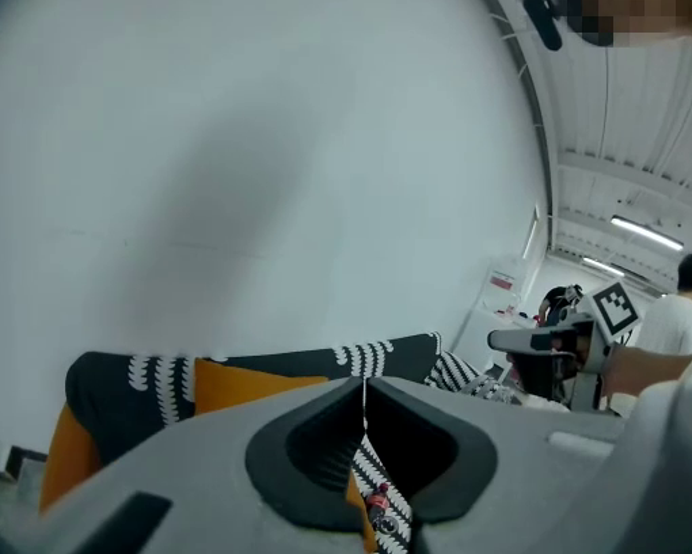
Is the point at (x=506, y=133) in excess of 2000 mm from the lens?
No

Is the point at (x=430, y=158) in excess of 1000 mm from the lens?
No

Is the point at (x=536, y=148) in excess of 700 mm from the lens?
Yes

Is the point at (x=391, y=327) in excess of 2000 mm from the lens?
No

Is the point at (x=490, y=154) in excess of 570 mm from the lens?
Yes

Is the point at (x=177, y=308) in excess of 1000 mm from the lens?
No

